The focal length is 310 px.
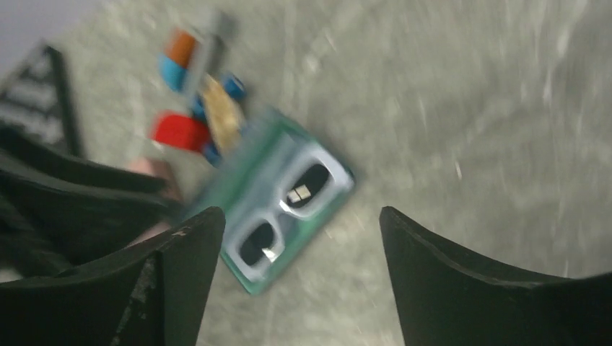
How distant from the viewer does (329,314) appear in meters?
0.29

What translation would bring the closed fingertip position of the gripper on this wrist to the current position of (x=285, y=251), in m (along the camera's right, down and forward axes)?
(-0.019, 0.056, 0.142)

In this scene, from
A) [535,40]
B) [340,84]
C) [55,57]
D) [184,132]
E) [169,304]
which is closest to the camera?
[169,304]

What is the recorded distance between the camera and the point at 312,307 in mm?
299

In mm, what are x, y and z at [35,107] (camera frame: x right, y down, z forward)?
(-465, -107, 520)

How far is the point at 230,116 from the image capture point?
348mm

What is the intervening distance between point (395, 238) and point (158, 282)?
0.269 ft

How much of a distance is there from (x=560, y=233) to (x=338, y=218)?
0.17 metres

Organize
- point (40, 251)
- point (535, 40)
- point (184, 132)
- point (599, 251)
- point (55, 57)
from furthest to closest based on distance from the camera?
point (55, 57) > point (184, 132) > point (535, 40) > point (599, 251) > point (40, 251)

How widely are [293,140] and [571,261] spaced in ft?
0.78

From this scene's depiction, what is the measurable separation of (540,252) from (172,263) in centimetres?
26.0

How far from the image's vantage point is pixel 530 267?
23.6cm

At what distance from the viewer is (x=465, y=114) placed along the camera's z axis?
271mm

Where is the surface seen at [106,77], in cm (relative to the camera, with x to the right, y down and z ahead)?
(-32.4, -14.9, 49.0)

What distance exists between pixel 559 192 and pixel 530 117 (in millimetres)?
62

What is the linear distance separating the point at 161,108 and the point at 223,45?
12.3 cm

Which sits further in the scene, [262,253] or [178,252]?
[262,253]

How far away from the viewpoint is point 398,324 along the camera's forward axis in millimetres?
266

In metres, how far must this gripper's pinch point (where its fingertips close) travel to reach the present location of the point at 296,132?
0.15

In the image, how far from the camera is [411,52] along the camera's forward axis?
0.982 ft

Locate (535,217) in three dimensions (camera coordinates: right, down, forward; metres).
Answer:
(0.173, 0.035, 0.240)

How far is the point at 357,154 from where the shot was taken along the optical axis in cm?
30.5

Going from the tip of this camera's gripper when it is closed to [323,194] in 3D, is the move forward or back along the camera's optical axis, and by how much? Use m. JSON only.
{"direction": "forward", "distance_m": 0.135}

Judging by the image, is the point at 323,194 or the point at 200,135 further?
the point at 200,135

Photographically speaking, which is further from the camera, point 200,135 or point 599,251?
point 200,135

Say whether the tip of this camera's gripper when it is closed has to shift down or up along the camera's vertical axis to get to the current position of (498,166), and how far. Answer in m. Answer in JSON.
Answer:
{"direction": "up", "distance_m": 0.023}

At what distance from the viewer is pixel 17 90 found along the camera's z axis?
0.55m
